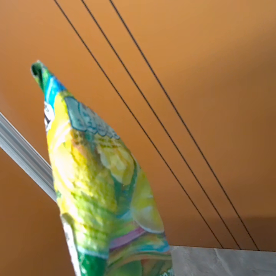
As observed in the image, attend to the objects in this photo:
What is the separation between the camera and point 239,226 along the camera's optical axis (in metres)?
0.546

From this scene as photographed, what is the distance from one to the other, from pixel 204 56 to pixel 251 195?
25.4cm

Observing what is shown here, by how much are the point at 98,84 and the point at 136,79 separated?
7.1 centimetres

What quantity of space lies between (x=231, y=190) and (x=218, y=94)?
0.190 metres

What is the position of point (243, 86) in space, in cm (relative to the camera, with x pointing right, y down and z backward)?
(13.1, -5.9, -36.5)

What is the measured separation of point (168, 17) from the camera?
34.0 centimetres

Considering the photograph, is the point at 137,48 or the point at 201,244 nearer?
the point at 137,48

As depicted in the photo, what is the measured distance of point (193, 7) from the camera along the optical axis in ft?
1.067

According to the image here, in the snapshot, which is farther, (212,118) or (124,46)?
(212,118)

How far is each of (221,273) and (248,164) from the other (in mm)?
272

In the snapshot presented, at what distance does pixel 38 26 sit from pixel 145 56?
0.586 feet

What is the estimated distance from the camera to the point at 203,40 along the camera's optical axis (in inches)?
13.56

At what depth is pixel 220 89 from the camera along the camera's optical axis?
0.378 m

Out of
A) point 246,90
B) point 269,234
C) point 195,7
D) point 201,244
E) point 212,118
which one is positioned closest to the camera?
point 195,7

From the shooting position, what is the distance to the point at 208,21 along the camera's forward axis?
0.330 meters

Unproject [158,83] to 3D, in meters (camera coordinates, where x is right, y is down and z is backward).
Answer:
(0.026, -0.073, -0.402)

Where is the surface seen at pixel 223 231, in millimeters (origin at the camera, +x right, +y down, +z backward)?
(179, 192, -579)

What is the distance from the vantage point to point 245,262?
1.871 ft

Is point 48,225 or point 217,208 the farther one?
point 48,225

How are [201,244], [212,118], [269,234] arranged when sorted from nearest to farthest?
[212,118]
[269,234]
[201,244]

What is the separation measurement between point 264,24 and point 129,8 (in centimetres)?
15.5

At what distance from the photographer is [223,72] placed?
36.2 cm

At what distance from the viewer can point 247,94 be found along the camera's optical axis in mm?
370
